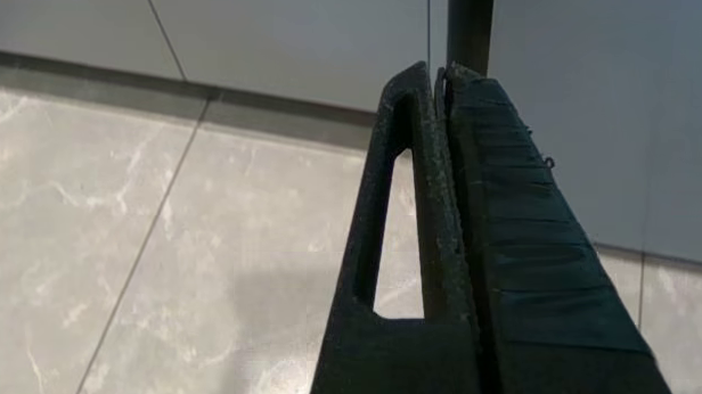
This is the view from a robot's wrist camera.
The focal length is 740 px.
**In terms of distance from the camera, does the spot at 226,6 exceed the spot at 254,166?**
No.

**The spot at 226,98 and the spot at 226,6: distance?**
10.5 inches or so.

**I'd like the distance from the camera to the spot at 282,197.**
Close to 37.8 inches.

